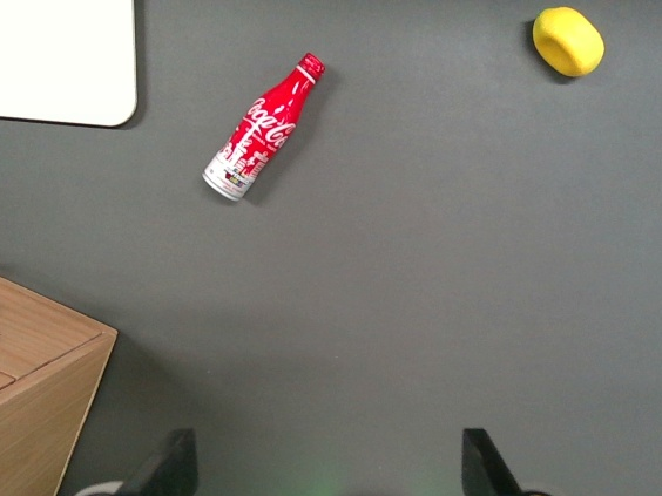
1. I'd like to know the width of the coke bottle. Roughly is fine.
5 centimetres
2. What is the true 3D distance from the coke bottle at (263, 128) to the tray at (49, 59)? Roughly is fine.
28 centimetres
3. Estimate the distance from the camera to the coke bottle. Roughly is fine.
50 centimetres
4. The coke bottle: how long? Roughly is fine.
19 centimetres
